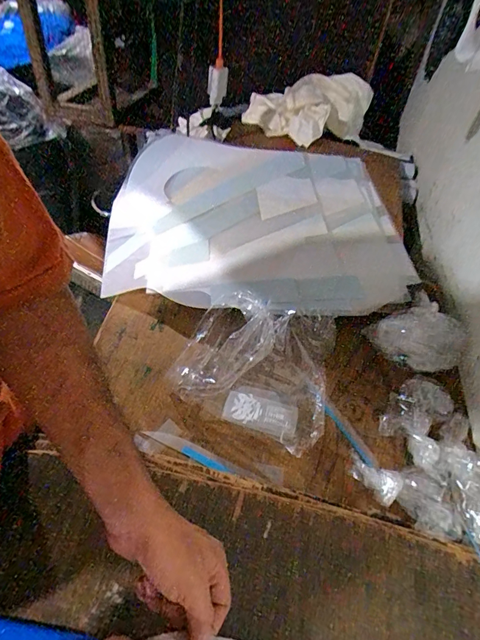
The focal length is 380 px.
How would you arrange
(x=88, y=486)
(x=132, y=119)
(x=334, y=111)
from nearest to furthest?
(x=88, y=486), (x=334, y=111), (x=132, y=119)

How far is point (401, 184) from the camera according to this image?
3.223 ft

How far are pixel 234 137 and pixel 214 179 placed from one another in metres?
0.311

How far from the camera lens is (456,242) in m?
0.775

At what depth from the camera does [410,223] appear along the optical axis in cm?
92.4

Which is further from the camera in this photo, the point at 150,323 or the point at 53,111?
the point at 53,111

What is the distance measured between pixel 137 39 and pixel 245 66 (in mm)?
291

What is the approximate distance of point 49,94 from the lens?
1.202 meters

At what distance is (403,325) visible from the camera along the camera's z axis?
62.0 centimetres

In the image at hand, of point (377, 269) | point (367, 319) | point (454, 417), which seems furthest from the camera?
point (377, 269)

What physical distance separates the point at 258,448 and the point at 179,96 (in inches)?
36.60

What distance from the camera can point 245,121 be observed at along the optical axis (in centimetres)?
102.9

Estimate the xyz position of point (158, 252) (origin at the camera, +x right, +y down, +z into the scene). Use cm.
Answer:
(-15.3, -12.7, 71.0)

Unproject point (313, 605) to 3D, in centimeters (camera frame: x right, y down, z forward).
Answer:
(7.6, 29.5, 39.1)

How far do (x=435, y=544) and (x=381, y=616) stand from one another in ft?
0.348

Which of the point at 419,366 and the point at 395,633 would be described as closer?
the point at 395,633

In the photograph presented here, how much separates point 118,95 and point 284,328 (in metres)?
1.013

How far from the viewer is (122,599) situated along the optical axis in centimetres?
37.6

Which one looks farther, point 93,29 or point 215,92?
point 93,29

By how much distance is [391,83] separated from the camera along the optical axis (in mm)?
869

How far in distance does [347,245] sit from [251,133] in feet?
1.610

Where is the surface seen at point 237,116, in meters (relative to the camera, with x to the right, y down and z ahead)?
(-0.006, -0.559, 1.040)

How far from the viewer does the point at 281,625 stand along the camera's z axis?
375mm
